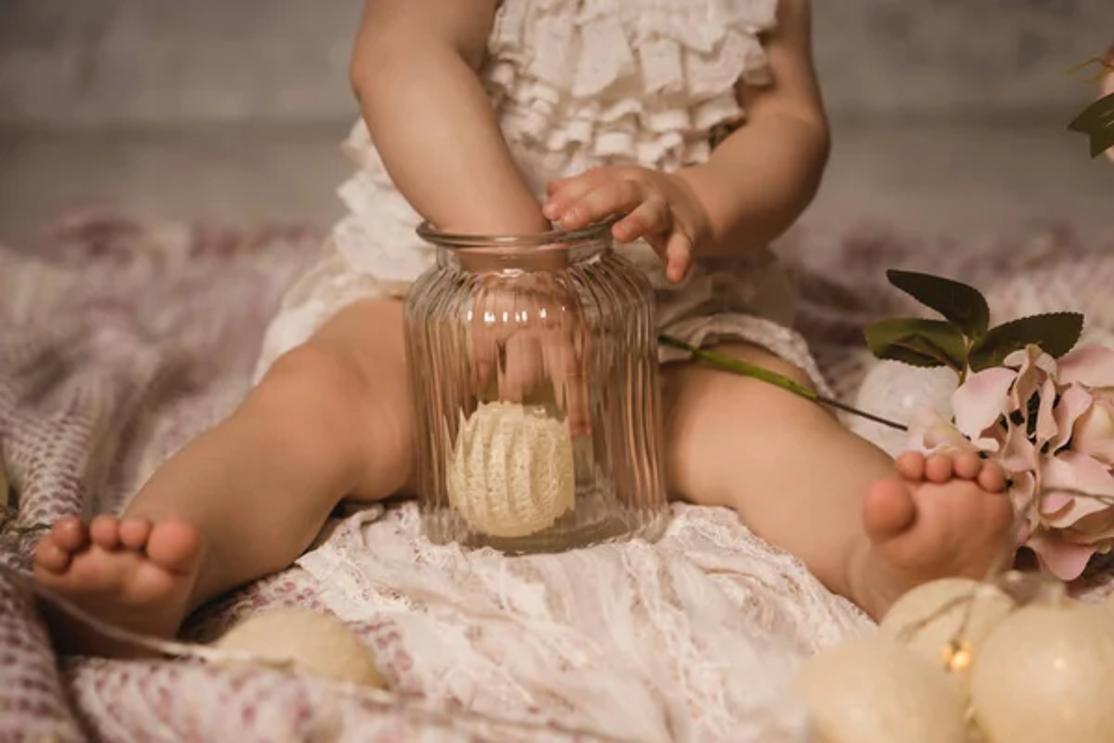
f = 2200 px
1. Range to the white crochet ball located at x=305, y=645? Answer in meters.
0.830 m
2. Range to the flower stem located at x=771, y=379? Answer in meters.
1.091 m
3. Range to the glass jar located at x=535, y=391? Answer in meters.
1.007 m
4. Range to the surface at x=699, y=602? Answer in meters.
0.904 m
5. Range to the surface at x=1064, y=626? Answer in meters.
0.781 m
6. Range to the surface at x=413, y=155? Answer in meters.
1.066 m
